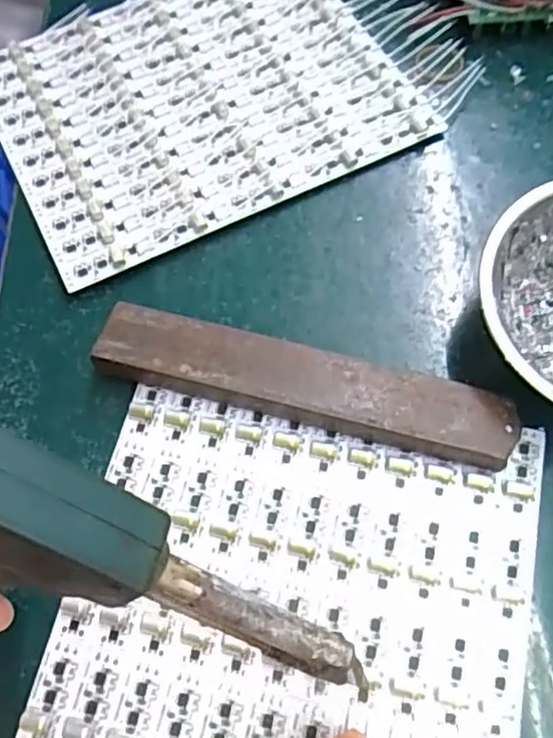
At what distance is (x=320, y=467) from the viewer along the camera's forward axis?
305 mm

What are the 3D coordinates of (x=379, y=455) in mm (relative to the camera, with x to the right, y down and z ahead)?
(48, 41, 304)

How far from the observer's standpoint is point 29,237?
383mm

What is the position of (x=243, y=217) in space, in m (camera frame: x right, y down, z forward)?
(-0.018, -0.084, 0.369)

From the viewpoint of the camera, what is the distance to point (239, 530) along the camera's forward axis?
291mm

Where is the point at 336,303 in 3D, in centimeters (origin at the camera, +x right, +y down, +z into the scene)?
(3.1, -3.4, 34.4)

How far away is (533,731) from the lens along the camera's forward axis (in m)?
0.252

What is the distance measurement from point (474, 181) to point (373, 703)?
26.9 centimetres

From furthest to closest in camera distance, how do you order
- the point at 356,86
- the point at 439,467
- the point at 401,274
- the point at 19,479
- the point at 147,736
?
the point at 356,86
the point at 401,274
the point at 439,467
the point at 147,736
the point at 19,479

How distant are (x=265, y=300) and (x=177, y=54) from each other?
18.5cm

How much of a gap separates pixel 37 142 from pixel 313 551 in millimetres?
294

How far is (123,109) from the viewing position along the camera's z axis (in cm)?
40.8

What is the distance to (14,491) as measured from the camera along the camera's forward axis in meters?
0.174

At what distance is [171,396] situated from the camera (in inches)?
12.76

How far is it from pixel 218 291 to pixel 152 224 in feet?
0.182

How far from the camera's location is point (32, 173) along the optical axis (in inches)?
15.70

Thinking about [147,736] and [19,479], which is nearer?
[19,479]

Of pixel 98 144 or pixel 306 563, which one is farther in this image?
pixel 98 144

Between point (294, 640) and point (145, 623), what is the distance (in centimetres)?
8.9

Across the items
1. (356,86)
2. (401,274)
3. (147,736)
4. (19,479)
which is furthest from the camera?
(356,86)

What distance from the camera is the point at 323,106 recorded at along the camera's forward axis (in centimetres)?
38.8

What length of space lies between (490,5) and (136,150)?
0.223m

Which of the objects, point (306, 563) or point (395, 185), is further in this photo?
point (395, 185)
